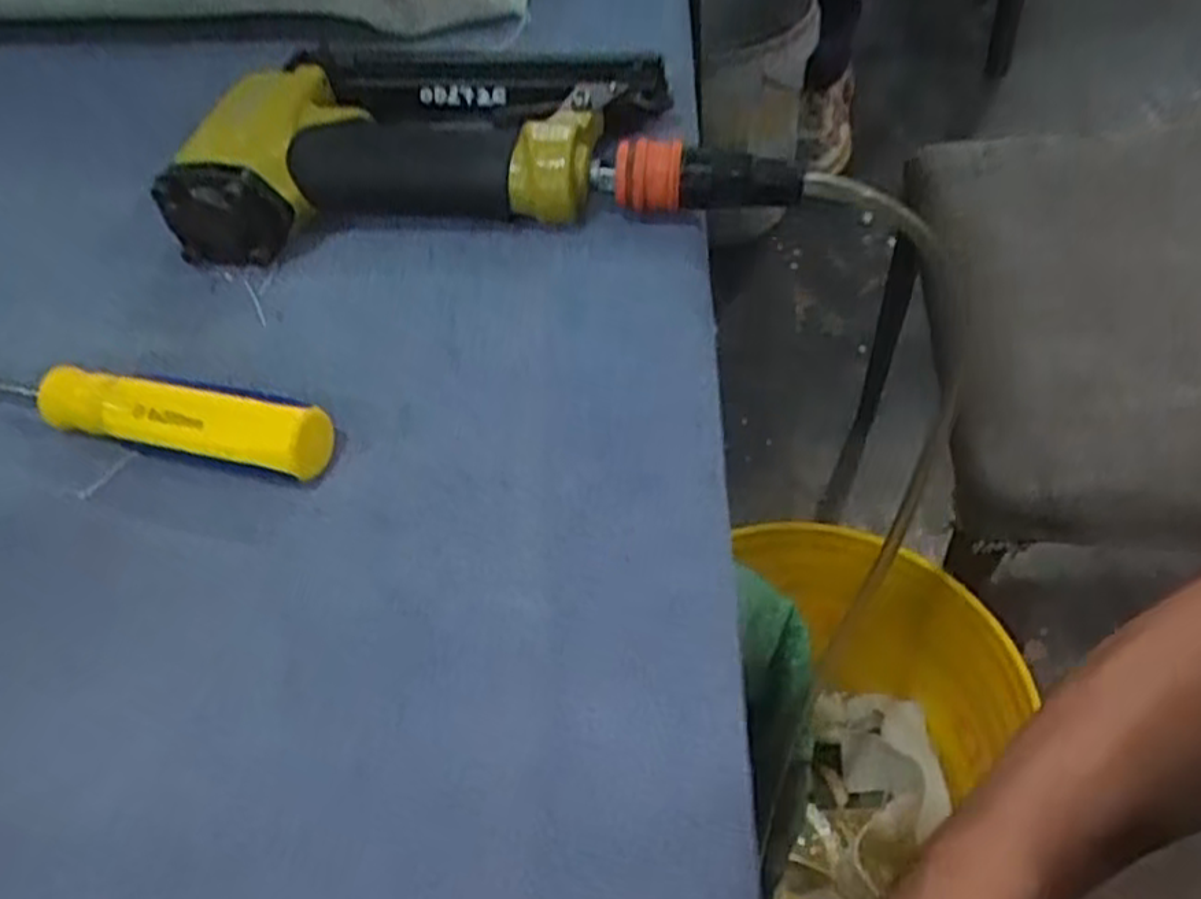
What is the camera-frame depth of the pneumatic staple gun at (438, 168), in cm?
43.0
